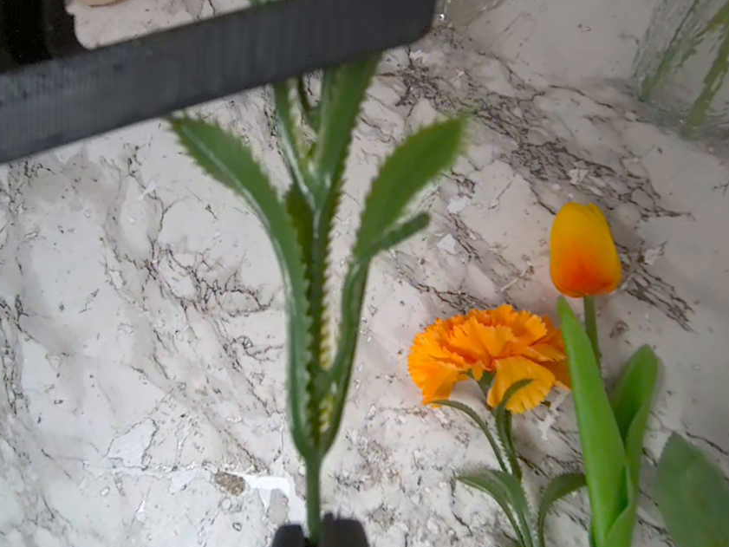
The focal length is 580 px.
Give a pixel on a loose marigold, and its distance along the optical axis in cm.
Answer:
(486, 349), 27.2 cm

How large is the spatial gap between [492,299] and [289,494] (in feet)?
0.466

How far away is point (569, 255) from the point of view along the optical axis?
28.9cm

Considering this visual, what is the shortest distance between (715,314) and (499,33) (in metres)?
0.190

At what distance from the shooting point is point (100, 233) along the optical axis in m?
0.361

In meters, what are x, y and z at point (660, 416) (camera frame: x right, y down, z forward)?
(0.136, 0.061, 0.296)

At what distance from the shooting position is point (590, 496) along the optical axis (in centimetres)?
26.6

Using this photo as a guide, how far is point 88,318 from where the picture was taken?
345mm

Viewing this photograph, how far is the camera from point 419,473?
0.299 metres

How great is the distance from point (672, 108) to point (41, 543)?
0.403 metres

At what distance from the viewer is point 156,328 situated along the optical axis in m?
0.338

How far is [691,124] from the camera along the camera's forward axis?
32.3cm

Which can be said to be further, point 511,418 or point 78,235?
point 78,235

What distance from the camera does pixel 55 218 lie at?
369 mm

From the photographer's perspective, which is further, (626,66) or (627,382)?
(626,66)

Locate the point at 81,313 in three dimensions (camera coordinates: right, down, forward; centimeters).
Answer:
(-17.7, 2.3, 34.7)

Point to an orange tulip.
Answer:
[585,250]

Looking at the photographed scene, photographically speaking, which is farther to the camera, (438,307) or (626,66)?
(626,66)

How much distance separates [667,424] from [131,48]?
0.977 ft
